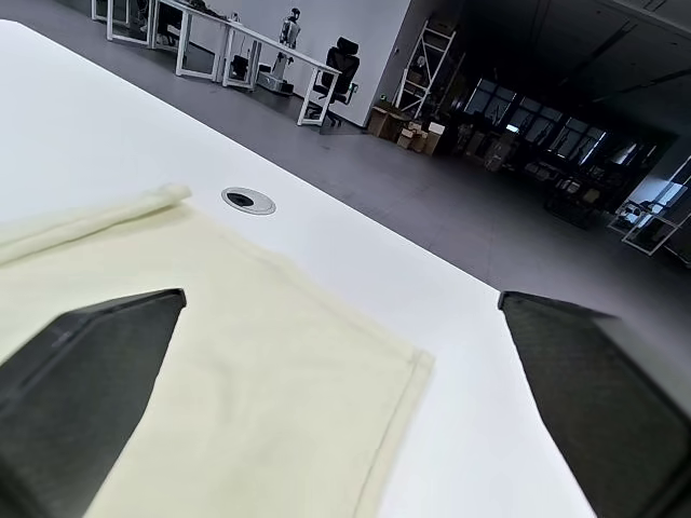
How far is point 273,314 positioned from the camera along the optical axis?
0.790 feet

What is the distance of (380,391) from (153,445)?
0.431ft

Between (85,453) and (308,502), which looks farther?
(308,502)

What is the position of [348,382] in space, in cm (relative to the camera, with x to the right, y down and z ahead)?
(0.2, 6.9, 21.5)

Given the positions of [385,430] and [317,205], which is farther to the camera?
[317,205]

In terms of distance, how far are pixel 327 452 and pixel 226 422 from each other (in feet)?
0.181

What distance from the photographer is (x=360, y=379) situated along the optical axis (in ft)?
0.724

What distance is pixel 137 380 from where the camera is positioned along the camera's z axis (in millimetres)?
76

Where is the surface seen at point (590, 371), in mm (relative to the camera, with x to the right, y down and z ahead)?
(47, 18, 63)

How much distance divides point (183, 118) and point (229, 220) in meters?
0.309

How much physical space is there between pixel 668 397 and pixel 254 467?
0.158 metres

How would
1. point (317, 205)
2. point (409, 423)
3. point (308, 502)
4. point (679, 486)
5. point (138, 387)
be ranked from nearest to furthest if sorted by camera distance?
1. point (679, 486)
2. point (138, 387)
3. point (308, 502)
4. point (409, 423)
5. point (317, 205)

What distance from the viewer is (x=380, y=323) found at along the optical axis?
27.8cm

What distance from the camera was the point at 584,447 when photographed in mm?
64

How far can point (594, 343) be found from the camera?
62 mm

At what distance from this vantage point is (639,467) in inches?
2.04

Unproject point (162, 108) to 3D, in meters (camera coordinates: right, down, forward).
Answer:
(-0.290, -0.270, 0.522)

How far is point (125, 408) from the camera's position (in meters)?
0.070

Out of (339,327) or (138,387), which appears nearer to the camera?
(138,387)

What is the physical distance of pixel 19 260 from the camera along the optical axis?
199 mm

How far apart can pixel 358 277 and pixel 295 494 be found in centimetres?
20.4

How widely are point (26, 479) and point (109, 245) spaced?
0.772 feet

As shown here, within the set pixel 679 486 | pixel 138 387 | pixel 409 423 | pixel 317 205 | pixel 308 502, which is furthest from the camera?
pixel 317 205
